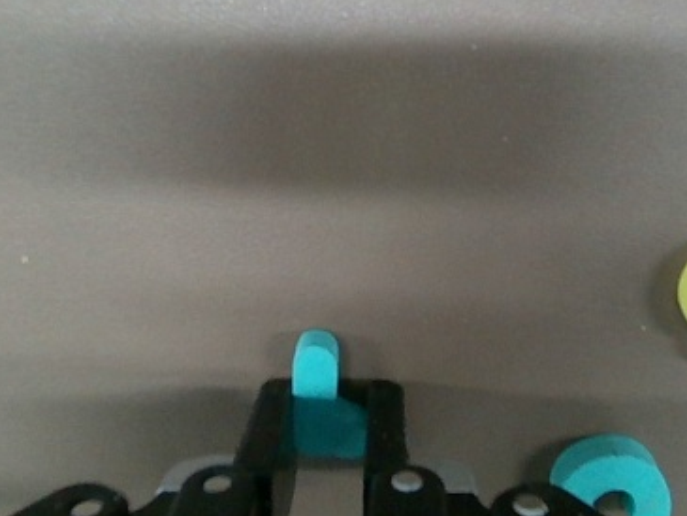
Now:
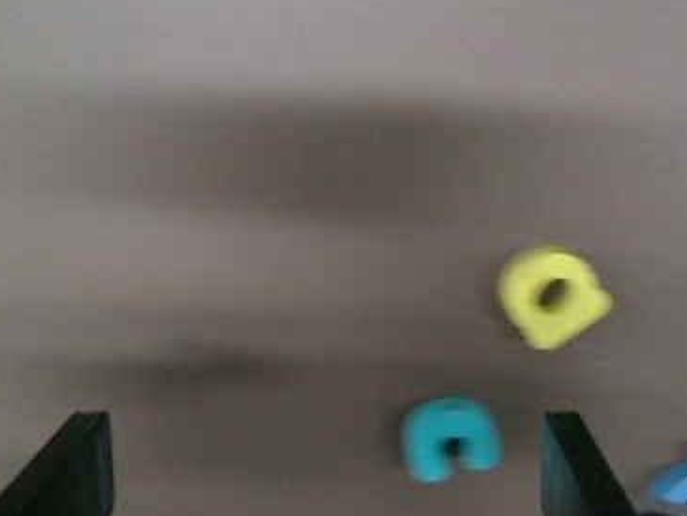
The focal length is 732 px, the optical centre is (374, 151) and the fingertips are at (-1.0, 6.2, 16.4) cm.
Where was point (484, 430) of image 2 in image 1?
[657, 479]
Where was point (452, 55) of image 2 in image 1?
out of view
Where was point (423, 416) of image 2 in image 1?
[577, 462]
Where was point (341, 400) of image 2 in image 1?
[467, 440]
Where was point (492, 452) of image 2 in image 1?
[670, 509]
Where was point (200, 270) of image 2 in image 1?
[270, 274]
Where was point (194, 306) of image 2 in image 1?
[264, 321]
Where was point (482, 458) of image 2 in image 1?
out of view
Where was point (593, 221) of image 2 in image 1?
out of view
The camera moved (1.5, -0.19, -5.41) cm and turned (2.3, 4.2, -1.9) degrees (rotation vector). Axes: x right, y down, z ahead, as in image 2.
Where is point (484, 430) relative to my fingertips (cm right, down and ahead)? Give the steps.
Match in image 1: (657, 479)
Lens distortion: small
With the camera's turn undone = (657, 479) rotated by (-2.3, -4.2, 1.9) degrees = (590, 515)
Shift in x = 590 − 484 = 106 px
Pixels from centre = 590 − 374 = 216 px
Depth = (focal length × move right − pixels from centre × move ahead) / shift = (732 × 1.5 − 216 × (-5.41)) / 106 = (1098 − (-1168.56)) / 106 = 2266.56 / 106 = 21.4 cm
Right of the camera = (x − centre x) × depth / focal length = (484 − 374) × 21.4 / 732 = 3.2 cm
Down from the camera = (y − centre y) × depth / focal length = (430 − 151) × 21.4 / 732 = 8.2 cm
Offset = (right, down, depth) − fingertips = (3.2, 8.2, 21.4) − (-1.0, 6.2, 16.4) = (4.2, 2.0, 5.0) cm
Between the fingers? no
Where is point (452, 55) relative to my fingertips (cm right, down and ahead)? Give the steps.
Match in image 1: out of view, so can't triangulate
Depth by eye ≈ 19.7 cm
Right of the camera = (x − centre x) × depth / focal length = (452 − 374) × 19.7 / 732 = 2.1 cm
Down from the camera = (y − centre y) × depth / focal length = (55 − 151) × 19.7 / 732 = -2.6 cm
Offset = (right, down, depth) − fingertips = (2.1, -2.6, 19.7) − (-1.0, 6.2, 16.4) = (3.1, -8.8, 3.3) cm
Between the fingers? no
